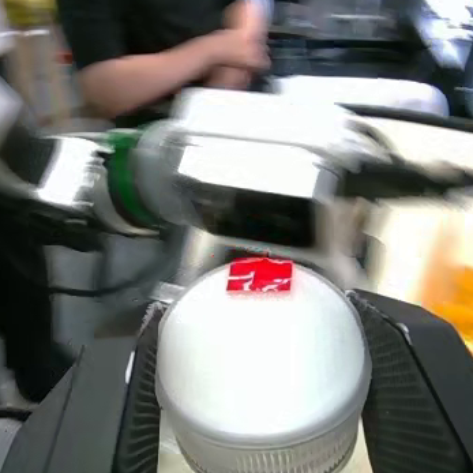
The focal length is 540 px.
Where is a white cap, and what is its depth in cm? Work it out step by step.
Position in the image: (262, 375)
Endpoints: (157, 369), (367, 389)
Span in pixels = √((367 − 157)² + (389 − 369)²) = 211 px
Physical span ≈ 3.3 cm
Depth = focal length × physical span / span in pixels = 540 × 3.3 / 211 = 8.4 cm
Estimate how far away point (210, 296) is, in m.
0.095
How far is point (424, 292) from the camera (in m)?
0.377
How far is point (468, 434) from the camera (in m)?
0.061
